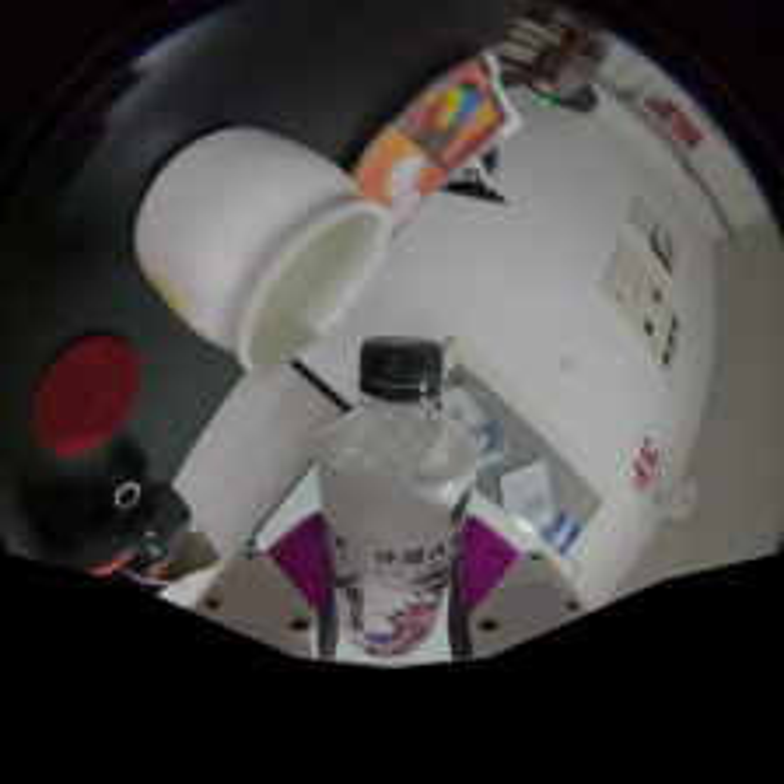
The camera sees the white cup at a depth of 70mm.
